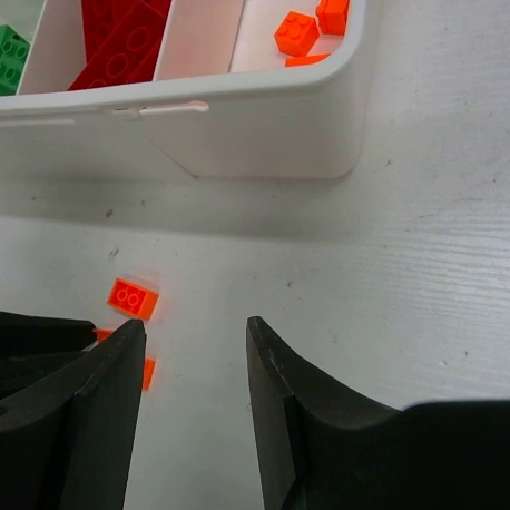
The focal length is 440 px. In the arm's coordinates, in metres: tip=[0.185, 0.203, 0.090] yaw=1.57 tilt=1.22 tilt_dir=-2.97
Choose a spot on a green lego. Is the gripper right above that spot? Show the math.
Green lego: at (3, 56)
Going straight down, the gripper lands at: (265, 351)
Error right in the picture: about -0.163 m
Error up in the picture: about 0.209 m
Picture right, in the arm's axes = (cos(yaw), sin(yaw)) = (cos(1.57), sin(1.57)) = (0.001, 1.000)
Picture up, in the arm's axes = (-sin(yaw), cos(yaw)) = (-1.000, 0.001)
Move = error right * picture right + error up * picture up = -0.163 * (0.001, 1.000) + 0.209 * (-1.000, 0.001) = (-0.209, -0.163) m
Goal = tip + move = (0.185, 0.203) + (-0.209, -0.163) = (-0.024, 0.040) m
Length of the move = sqrt((-0.209)^2 + (-0.163)^2) = 0.265 m
Lined up (within 0.02 m)? 0.265 >= 0.02, so no
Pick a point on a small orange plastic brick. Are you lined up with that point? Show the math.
Small orange plastic brick: at (298, 32)
Going straight down, the gripper lands at: (265, 351)
Error right in the picture: about 0.035 m
Error up in the picture: about 0.153 m
Picture right, in the arm's axes = (cos(yaw), sin(yaw)) = (cos(1.57), sin(1.57)) = (0.001, 1.000)
Picture up, in the arm's axes = (-sin(yaw), cos(yaw)) = (-1.000, 0.001)
Move = error right * picture right + error up * picture up = 0.035 * (0.001, 1.000) + 0.153 * (-1.000, 0.001) = (-0.153, 0.035) m
Goal = tip + move = (0.185, 0.203) + (-0.153, 0.035) = (0.032, 0.238) m
Length of the move = sqrt((-0.153)^2 + 0.035^2) = 0.157 m
Lined up (within 0.02 m)? 0.157 >= 0.02, so no
